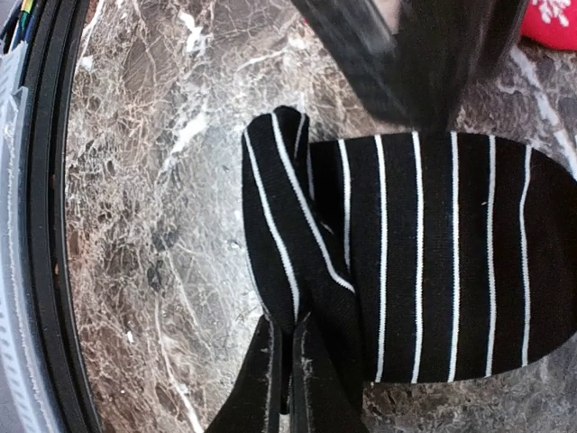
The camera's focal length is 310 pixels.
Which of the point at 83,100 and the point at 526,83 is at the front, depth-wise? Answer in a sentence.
The point at 83,100 and the point at 526,83 differ in depth, and the closer of them is the point at 526,83.
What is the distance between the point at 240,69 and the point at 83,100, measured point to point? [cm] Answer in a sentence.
The direct distance between the point at 240,69 and the point at 83,100 works out to 9.3 centimeters.
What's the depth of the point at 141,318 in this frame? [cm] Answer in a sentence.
The depth of the point at 141,318 is 11.7 centimeters.
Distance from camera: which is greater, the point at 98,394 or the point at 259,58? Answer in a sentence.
Between the point at 98,394 and the point at 259,58, the object deeper in the scene is the point at 98,394.
